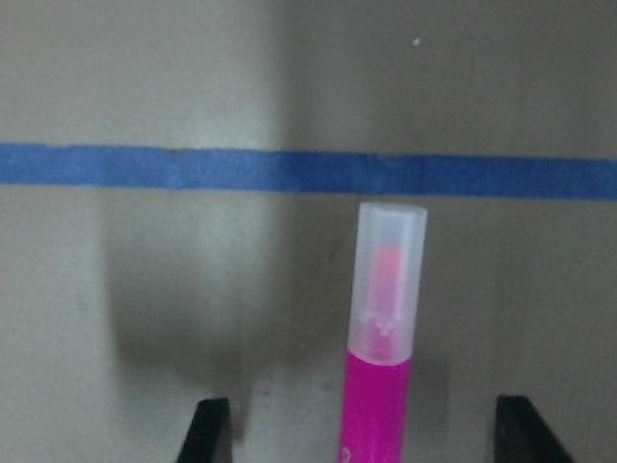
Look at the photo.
Operator: distance from camera to the spot at <93, 203>?
a) 0.322 m b) 0.154 m
Robot: b
Operator: How far does the spot at <490, 323> lie from the point of view of this shot?
a) 0.590 m b) 1.136 m c) 0.306 m d) 0.159 m
Robot: d
Operator: Range to the spot at <265, 85>?
a) 0.580 m b) 0.075 m c) 0.293 m d) 0.149 m
Robot: d
Operator: What's the depth to the spot at <159, 261>?
a) 0.414 m b) 0.255 m c) 0.156 m
Robot: c
Operator: Of the spot at <211, 443> and the spot at <284, 415>, which sits deeper in the scene?
a) the spot at <284, 415> b) the spot at <211, 443>
Robot: a
Operator: Find the depth of the spot at <479, 440>.
a) 0.082 m b) 0.165 m
Robot: b
Operator: How far from the spot at <211, 443> is the spot at <284, 415>?
a) 0.034 m b) 0.012 m c) 0.007 m d) 0.020 m
Robot: a
Operator: The spot at <479, 440> to the spot at <265, 85>, how far?
a) 0.187 m b) 0.106 m
Robot: b
